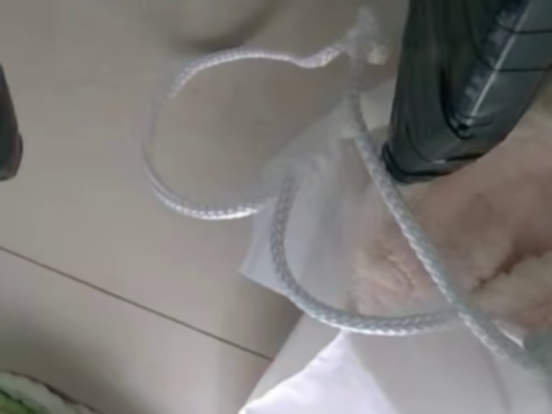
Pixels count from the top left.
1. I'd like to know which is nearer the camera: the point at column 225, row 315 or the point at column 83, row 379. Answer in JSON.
{"result": "point at column 225, row 315"}
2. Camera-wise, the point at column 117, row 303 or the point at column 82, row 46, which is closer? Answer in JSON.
{"result": "point at column 82, row 46"}
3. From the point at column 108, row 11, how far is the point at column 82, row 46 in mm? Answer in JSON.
{"result_mm": 13}
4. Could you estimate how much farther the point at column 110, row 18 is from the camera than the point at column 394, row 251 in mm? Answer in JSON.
{"result_mm": 26}
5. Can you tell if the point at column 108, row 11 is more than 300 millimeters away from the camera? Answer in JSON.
{"result": false}
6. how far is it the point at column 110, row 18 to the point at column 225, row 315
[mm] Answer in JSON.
{"result_mm": 115}
